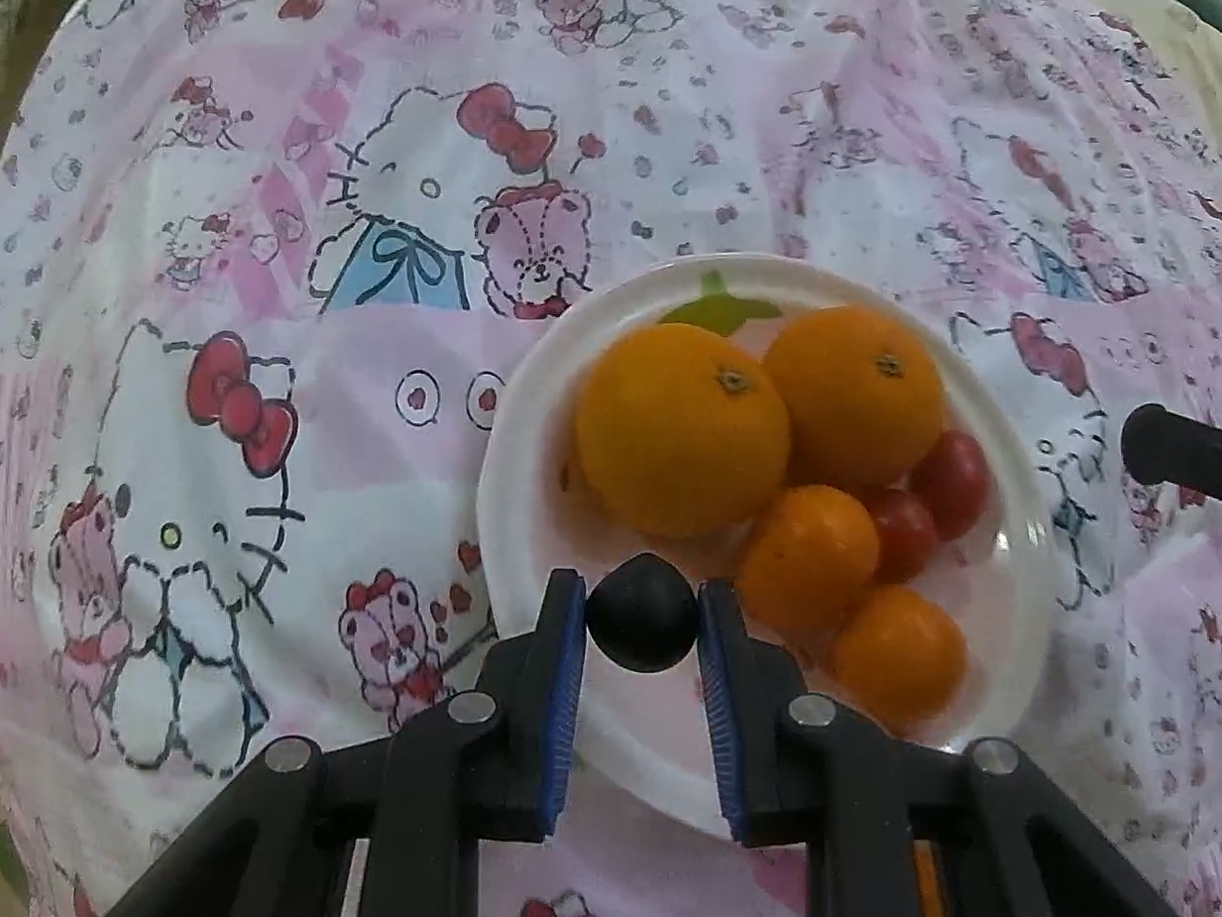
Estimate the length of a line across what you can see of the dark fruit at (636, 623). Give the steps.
Physical size ~ 2.2 cm
Edges: (602, 652), (688, 581)
Size in the image = sqrt((688 - 602)**2 + (652 - 581)**2) = 112 px
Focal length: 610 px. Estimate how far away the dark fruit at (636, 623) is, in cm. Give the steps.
Distance from the camera = focal length * physical size / size in the image = 610 * 2.2 / 112 = 12.0 cm
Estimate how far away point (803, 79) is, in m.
0.28
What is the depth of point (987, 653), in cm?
17.3
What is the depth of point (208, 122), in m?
0.19
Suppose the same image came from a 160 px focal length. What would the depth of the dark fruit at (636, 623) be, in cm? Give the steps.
Distance from the camera = focal length * physical size / size in the image = 160 * 2.2 / 112 = 3.1 cm
